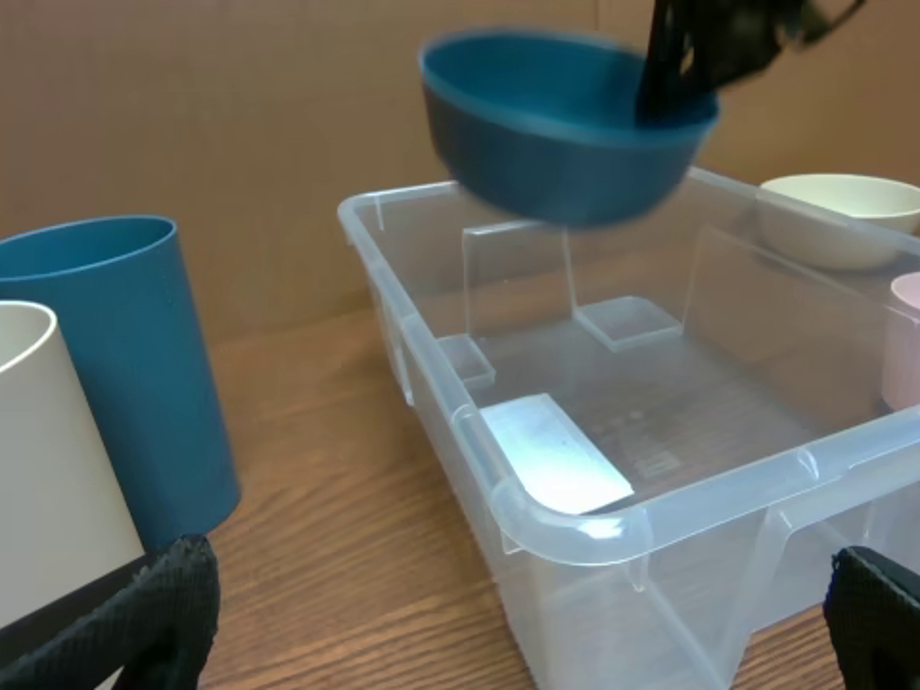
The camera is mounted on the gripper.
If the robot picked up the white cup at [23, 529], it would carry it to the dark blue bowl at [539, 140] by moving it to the right in the frame.
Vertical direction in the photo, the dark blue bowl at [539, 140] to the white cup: down.
